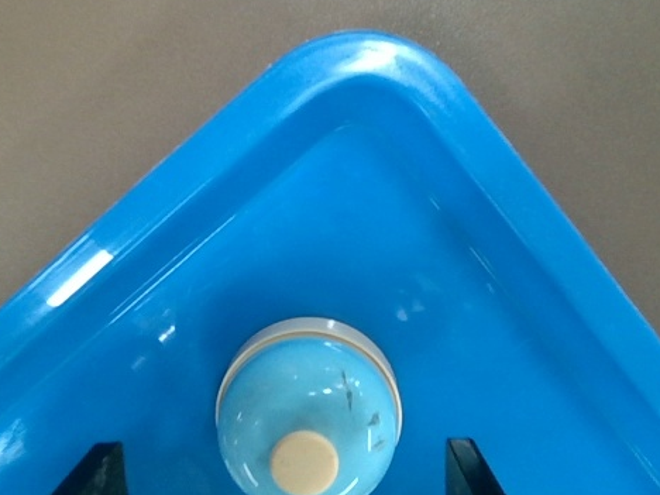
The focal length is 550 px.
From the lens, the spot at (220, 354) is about 19.6 centimeters away.
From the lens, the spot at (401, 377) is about 19.7 centimeters away.
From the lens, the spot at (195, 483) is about 20.3 centimeters away.
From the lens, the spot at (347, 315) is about 19.3 centimeters away.
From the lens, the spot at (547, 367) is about 19.5 centimeters away.
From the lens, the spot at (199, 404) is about 19.8 centimeters away.
